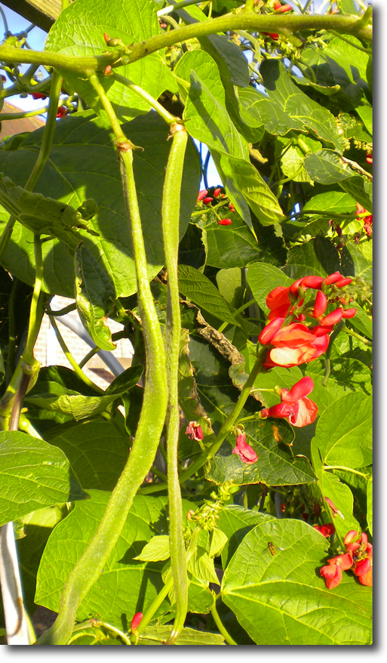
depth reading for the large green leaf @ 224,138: 32 cm
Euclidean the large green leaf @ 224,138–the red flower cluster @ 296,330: 10 cm
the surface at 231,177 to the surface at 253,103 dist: 18 cm
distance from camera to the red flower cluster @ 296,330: 34 cm
